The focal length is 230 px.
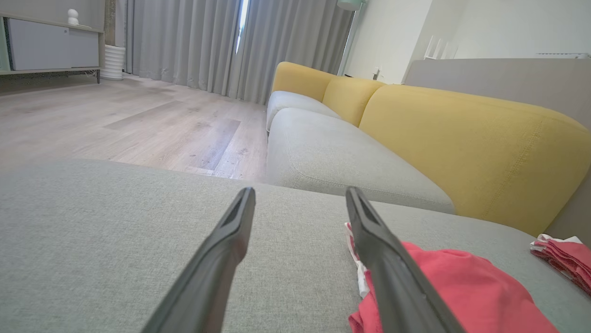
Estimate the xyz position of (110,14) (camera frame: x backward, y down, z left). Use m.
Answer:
(-2.442, -1.631, 1.973)

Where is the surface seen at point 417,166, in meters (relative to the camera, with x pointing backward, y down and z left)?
(-0.981, -0.001, -0.522)

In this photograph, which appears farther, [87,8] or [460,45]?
[87,8]

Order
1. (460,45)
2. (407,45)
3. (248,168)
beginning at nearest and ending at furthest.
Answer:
(248,168), (460,45), (407,45)

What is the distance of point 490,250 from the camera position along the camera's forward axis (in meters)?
0.373

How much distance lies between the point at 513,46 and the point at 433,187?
3.842 feet

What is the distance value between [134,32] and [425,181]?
391.4cm

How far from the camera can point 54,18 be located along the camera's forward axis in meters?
1.993

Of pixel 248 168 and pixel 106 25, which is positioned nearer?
pixel 248 168

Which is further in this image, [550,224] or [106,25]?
[106,25]

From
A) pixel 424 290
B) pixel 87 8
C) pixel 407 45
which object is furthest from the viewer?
pixel 87 8

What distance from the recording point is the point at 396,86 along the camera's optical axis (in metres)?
1.436

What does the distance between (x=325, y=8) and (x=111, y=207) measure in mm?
3757

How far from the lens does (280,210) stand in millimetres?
339

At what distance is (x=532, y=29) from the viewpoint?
1.143 m

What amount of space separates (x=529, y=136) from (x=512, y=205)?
0.660 ft

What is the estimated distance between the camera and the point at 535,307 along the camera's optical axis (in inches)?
8.53

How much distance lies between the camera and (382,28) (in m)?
2.340

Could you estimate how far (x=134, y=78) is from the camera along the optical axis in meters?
2.998

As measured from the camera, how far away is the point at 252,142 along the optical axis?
1.788 metres

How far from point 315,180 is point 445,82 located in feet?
4.108

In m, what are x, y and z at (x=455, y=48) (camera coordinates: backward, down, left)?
(-1.669, -0.862, -1.171)

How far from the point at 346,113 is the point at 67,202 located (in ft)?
6.002
